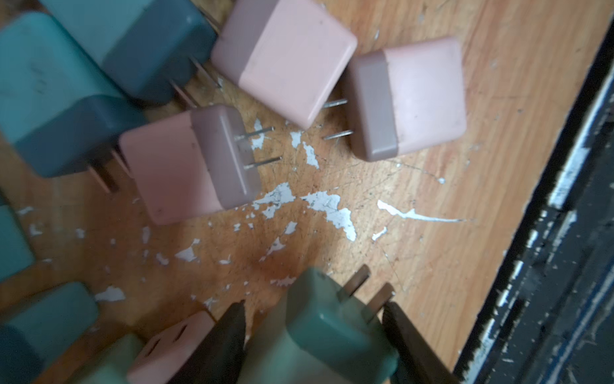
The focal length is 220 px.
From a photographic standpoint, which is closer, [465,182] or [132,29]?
[132,29]

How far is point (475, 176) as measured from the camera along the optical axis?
125 mm

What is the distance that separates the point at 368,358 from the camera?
68mm

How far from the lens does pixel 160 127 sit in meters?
0.088

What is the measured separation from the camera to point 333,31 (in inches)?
3.22

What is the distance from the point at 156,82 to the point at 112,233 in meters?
0.084

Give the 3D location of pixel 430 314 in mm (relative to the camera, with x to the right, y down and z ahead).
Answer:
(80, 74, 145)

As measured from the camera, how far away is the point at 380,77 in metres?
0.085

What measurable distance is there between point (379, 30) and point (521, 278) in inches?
6.68

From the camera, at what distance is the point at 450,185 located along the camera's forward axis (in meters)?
0.126

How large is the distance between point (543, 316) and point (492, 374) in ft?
0.175

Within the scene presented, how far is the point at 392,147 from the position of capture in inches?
3.62

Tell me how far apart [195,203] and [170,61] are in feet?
0.172

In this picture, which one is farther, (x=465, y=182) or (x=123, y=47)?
(x=465, y=182)

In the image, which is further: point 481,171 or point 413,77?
point 481,171

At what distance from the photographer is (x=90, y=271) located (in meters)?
0.129

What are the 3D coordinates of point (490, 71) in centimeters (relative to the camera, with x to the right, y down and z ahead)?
(9.5, -5.8, 11.2)

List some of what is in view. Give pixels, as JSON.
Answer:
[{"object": "mint plug", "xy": [319, 338]}]
